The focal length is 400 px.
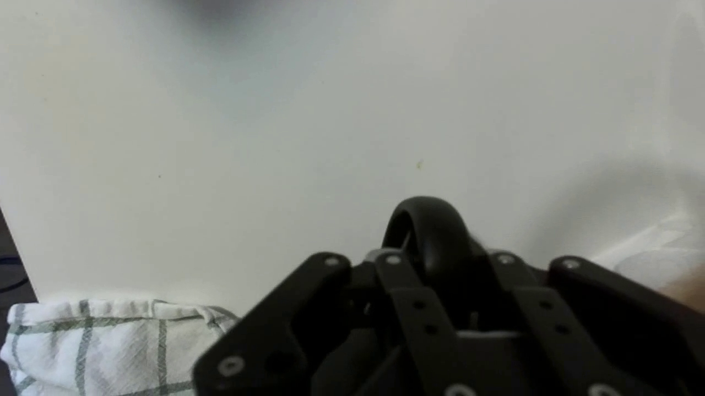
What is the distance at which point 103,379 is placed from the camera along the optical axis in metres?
0.199

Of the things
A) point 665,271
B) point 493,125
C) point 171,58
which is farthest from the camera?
point 665,271

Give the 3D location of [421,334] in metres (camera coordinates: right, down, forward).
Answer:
(0.014, 0.029, 0.087)

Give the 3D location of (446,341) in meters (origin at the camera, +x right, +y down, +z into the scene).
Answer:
(0.019, 0.030, 0.084)

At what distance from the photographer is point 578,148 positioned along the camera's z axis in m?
0.211

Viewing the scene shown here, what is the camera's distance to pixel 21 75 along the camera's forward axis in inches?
6.95

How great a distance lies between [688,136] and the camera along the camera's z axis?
215mm

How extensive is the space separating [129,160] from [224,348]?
0.455 ft

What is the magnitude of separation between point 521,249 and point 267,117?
153mm

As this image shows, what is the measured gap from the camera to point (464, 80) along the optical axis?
195 mm

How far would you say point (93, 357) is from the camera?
0.201 meters

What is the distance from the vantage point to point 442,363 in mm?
76

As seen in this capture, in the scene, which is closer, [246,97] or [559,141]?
[246,97]

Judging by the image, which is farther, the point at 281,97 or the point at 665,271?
the point at 665,271

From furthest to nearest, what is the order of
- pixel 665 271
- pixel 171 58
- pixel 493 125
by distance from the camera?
pixel 665 271
pixel 493 125
pixel 171 58

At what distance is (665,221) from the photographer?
228mm

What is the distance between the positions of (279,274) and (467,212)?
0.345 ft

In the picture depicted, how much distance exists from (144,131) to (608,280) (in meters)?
0.193

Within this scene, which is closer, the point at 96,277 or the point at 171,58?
the point at 171,58

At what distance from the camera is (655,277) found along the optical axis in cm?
22.5

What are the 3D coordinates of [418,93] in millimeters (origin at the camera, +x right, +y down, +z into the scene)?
(30, -51, 195)

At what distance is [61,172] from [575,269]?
0.714 ft

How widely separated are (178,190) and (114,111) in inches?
1.76
